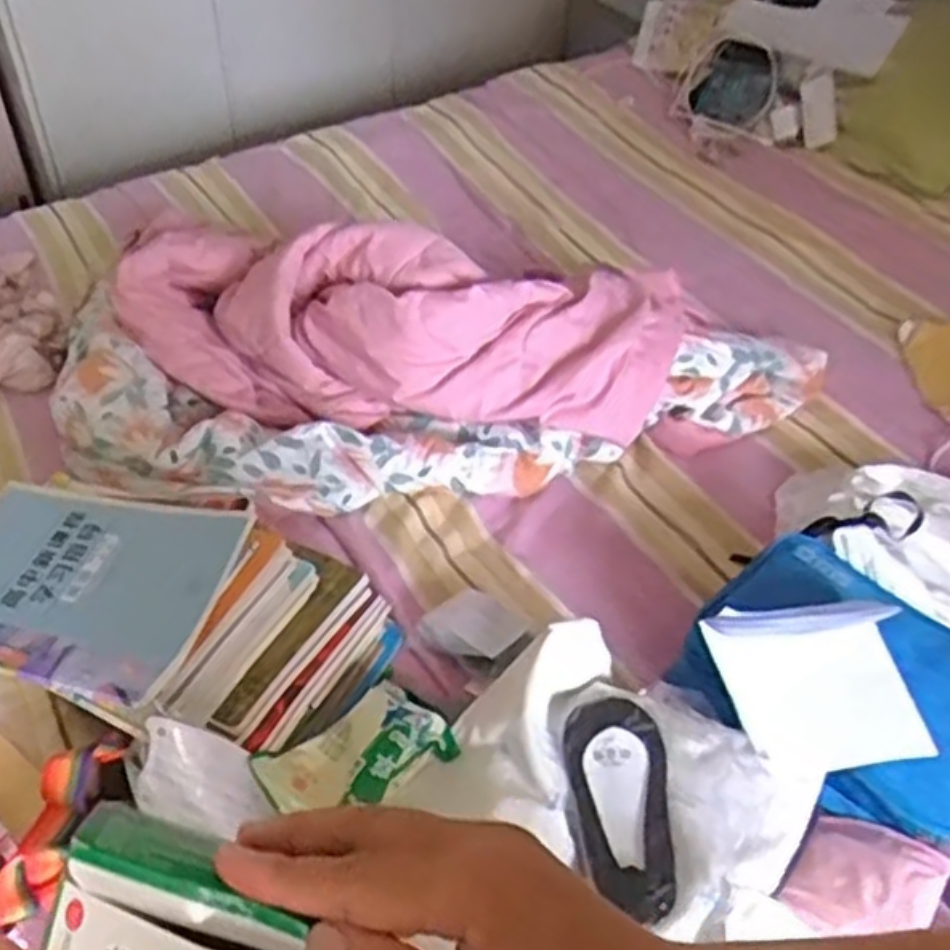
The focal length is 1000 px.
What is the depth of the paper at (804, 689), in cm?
83.7
